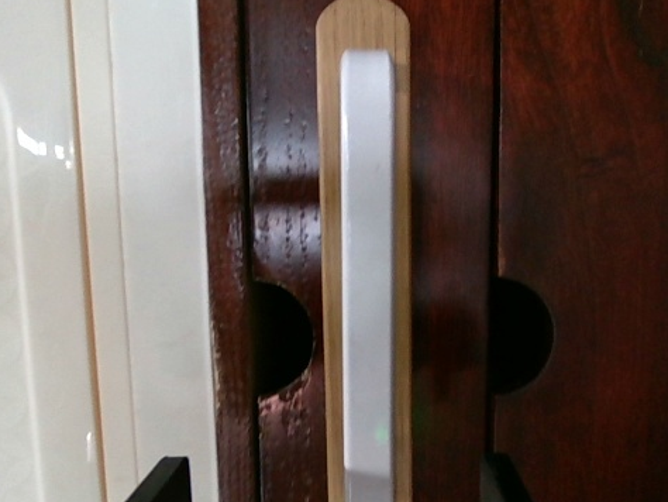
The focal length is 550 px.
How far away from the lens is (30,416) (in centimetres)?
19.8

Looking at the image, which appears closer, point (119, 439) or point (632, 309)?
point (632, 309)

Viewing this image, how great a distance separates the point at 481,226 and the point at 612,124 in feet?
0.17

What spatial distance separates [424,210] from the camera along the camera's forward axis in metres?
0.18

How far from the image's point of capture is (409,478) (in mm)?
183

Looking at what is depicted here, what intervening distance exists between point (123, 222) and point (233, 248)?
38 mm

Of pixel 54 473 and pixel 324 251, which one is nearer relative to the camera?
pixel 324 251

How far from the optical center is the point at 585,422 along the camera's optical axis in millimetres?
181

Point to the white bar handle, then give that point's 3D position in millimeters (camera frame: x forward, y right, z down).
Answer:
(369,315), at (151, 10, 18)

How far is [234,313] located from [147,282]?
31 millimetres

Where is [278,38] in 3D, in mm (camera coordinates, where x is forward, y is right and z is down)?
(176, -17, -67)

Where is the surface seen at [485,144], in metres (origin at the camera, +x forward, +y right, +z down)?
(0.174, 0.049, -0.034)

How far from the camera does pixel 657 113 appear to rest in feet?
0.56

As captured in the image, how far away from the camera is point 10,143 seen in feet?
0.61

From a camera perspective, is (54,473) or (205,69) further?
(54,473)

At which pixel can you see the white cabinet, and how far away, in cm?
[42,272], 19.1 cm

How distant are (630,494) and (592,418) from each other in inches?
1.29

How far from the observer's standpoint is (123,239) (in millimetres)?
188

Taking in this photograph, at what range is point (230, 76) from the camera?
17.8cm

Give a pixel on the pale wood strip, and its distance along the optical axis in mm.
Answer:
(329, 344), 182 mm
